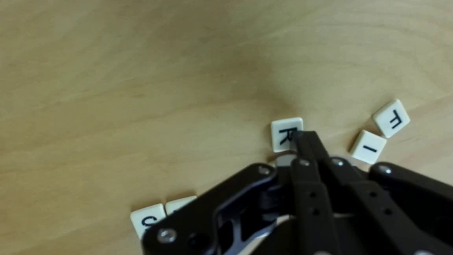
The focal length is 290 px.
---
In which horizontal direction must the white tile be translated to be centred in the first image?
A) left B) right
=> A
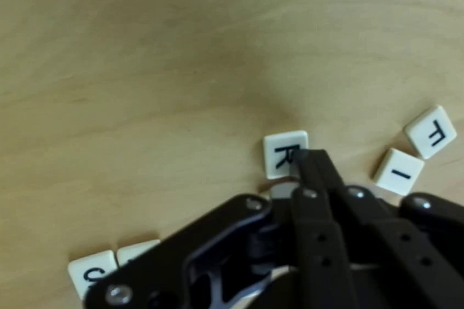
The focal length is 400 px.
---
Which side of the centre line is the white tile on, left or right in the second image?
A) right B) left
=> A
